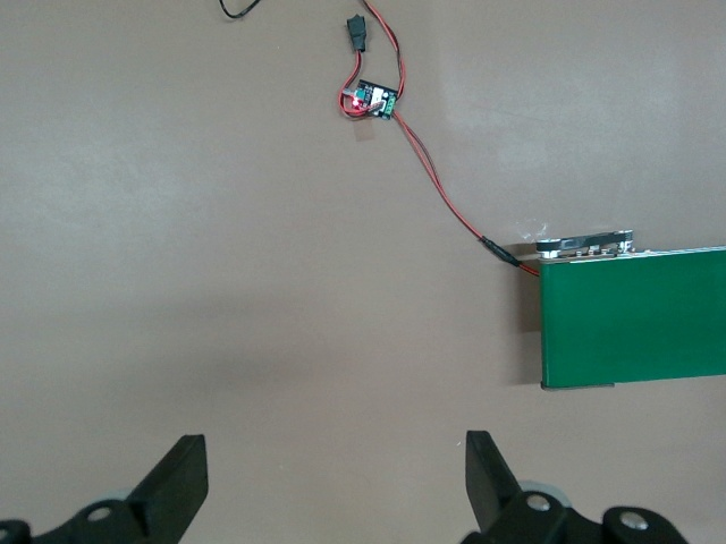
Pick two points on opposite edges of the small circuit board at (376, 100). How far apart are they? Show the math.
True span ≈ 4.9 cm
Endpoints: (354, 94), (393, 106)
Apparent span = √((393 − 354)² + (106 − 94)²) = 41 px
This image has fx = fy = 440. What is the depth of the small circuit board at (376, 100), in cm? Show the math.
Distance from the camera = focal length × true span / apparent span = 440 × 4.9 / 41 = 52.6 cm
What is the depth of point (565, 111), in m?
0.532
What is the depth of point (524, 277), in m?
0.563
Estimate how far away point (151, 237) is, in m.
0.566
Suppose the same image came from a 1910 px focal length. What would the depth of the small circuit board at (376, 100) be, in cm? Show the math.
Distance from the camera = focal length × true span / apparent span = 1910 × 4.9 / 41 = 228.3 cm
